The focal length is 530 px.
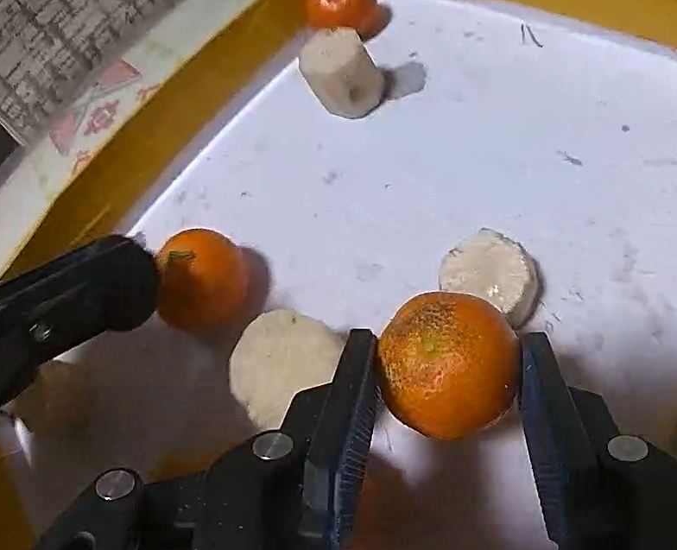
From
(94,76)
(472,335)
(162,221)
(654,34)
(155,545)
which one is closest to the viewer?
(155,545)

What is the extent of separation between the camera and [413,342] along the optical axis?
11.0 centimetres

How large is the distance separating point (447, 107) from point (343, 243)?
0.070 meters

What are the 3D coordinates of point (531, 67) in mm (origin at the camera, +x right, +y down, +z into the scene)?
(77, -84, 193)

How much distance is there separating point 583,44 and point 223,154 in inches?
6.65

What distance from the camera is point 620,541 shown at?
63 millimetres

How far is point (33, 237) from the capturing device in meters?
0.210

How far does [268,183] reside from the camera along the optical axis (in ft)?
0.720

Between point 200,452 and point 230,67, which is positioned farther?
point 230,67

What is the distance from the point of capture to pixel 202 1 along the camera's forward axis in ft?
1.174

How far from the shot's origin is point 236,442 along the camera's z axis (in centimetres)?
16.9

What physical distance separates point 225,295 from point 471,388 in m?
0.098

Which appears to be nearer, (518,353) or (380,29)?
(518,353)

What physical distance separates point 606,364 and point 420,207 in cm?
8.4

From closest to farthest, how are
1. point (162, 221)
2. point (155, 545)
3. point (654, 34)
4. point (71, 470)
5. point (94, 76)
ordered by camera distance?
point (155, 545) < point (654, 34) < point (71, 470) < point (162, 221) < point (94, 76)

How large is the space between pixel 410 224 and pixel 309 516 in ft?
0.399

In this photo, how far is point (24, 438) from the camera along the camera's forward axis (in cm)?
21.2

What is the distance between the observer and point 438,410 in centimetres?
10.7

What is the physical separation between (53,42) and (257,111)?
727 millimetres

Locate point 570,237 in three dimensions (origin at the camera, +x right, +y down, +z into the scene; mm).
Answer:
(72, -11, 155)

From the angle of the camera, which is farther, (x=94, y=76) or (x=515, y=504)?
(x=94, y=76)

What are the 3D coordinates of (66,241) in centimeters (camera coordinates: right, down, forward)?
(-12.7, -1.1, 22.3)

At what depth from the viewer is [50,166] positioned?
326 millimetres
